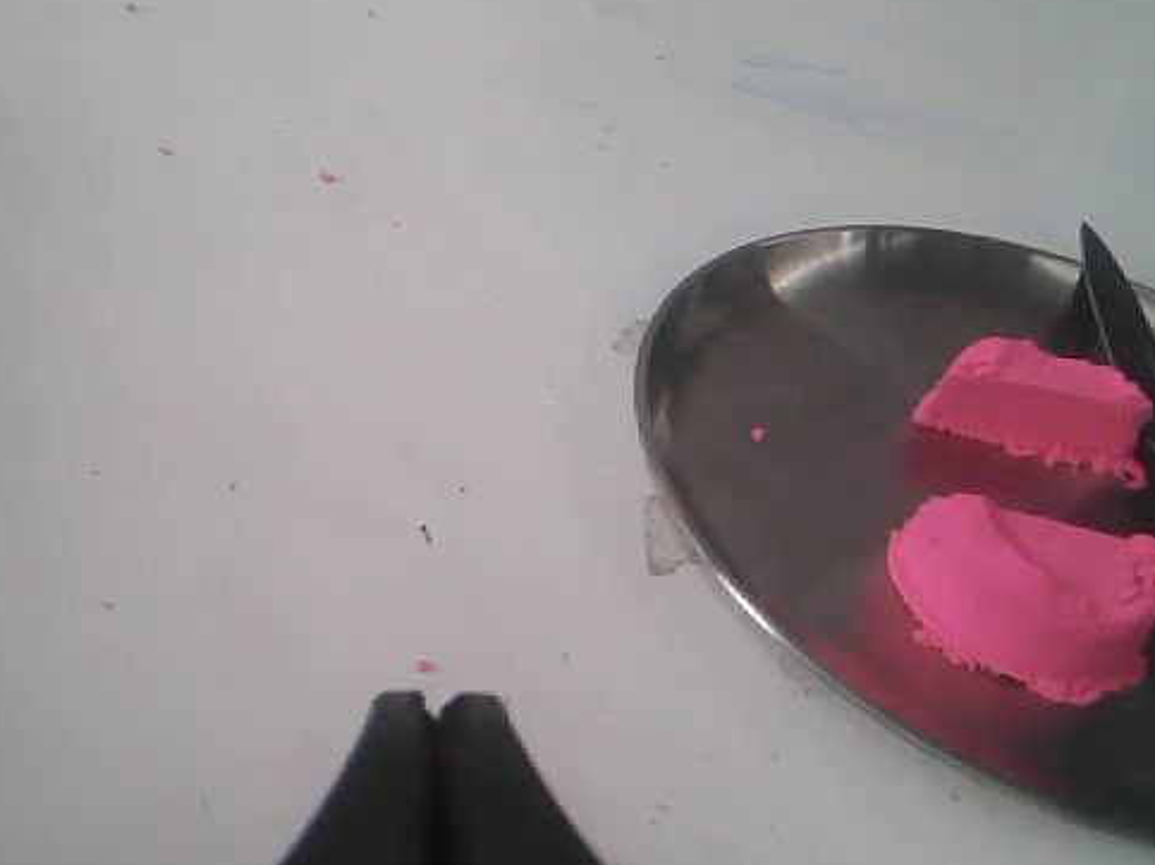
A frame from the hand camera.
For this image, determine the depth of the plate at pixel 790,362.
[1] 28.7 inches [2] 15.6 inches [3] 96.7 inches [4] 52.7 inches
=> 2
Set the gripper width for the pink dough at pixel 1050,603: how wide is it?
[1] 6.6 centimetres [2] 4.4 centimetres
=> 2
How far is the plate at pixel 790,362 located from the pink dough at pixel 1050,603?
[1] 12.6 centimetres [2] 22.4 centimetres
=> 1
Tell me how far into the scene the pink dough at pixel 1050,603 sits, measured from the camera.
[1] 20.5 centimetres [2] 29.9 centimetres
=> 2
